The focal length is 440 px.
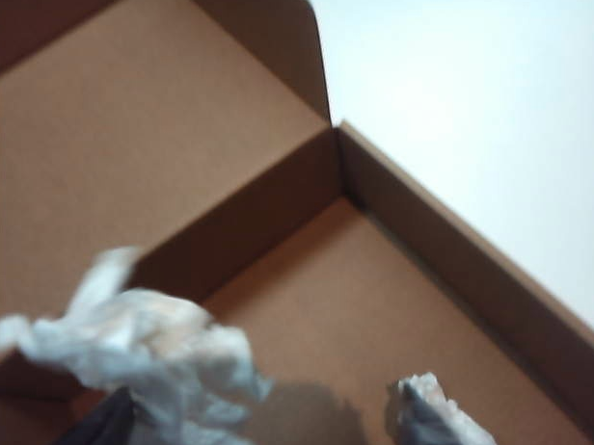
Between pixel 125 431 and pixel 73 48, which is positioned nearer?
pixel 125 431

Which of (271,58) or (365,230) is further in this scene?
(365,230)

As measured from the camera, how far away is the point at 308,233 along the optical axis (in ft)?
0.820

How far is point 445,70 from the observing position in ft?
0.939

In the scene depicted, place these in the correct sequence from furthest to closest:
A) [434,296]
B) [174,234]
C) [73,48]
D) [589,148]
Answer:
1. [73,48]
2. [589,148]
3. [434,296]
4. [174,234]

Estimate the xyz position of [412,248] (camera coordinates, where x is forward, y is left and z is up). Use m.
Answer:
(0.229, -0.061, -0.013)

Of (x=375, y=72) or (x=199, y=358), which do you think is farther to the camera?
(x=375, y=72)

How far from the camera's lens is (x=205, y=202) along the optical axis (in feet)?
0.664

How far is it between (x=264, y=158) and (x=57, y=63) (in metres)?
0.160

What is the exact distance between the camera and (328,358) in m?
0.216

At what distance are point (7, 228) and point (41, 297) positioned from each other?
48mm

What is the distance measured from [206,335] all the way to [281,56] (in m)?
0.147

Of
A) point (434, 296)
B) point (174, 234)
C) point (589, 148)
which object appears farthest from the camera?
point (589, 148)

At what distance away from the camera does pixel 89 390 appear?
232 millimetres

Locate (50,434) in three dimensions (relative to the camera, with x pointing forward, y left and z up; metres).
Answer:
(0.203, 0.113, -0.098)

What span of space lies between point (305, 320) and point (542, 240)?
0.129m

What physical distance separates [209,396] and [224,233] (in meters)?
0.107

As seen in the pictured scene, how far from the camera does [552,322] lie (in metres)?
0.156

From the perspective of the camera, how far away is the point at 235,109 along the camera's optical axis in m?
0.226

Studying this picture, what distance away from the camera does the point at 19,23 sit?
0.894ft

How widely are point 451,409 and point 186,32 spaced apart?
243 millimetres

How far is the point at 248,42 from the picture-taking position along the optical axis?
23.7 centimetres

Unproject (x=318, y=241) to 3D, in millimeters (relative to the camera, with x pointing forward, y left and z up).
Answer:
(246, -12, -11)
